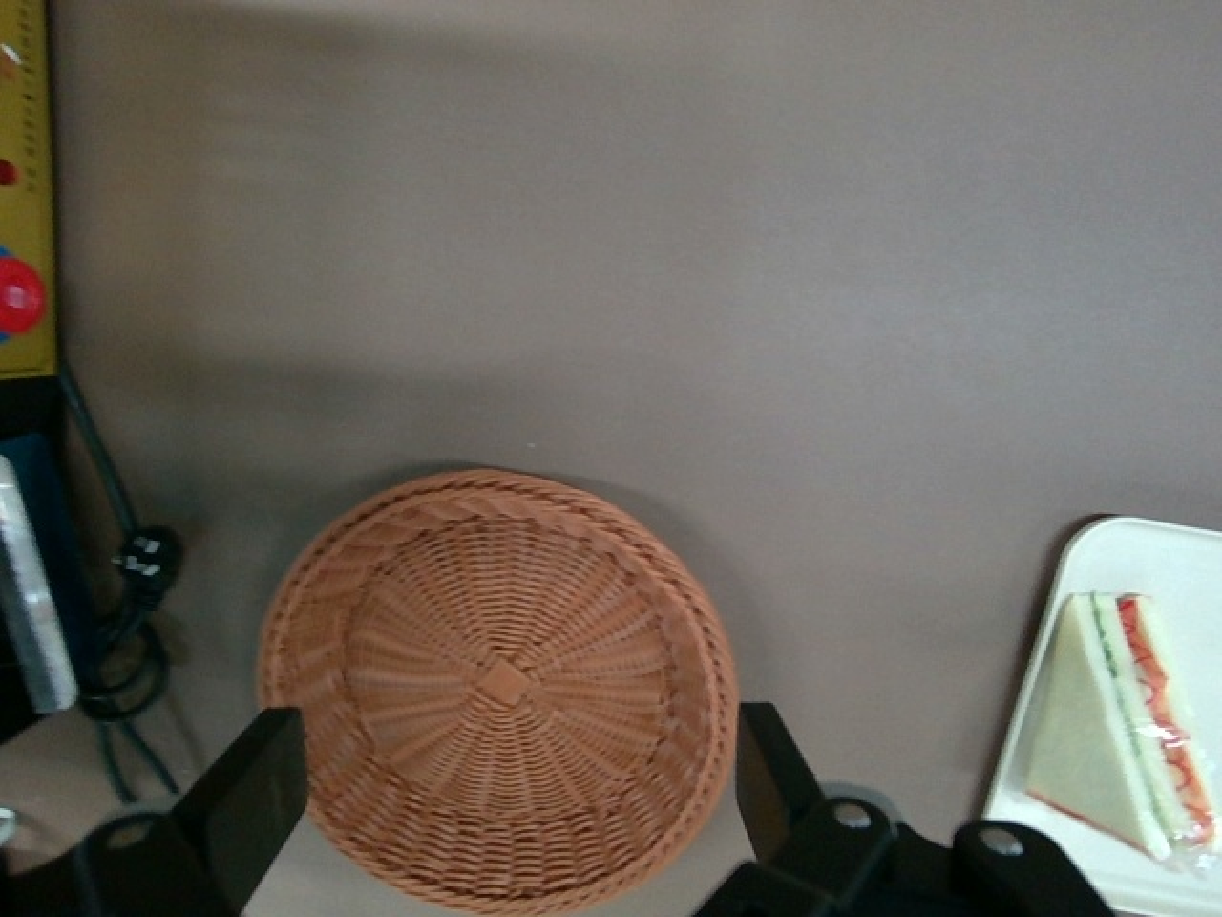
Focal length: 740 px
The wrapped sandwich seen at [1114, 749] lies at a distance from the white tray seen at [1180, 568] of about 129 mm.
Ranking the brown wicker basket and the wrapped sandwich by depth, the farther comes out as the brown wicker basket.
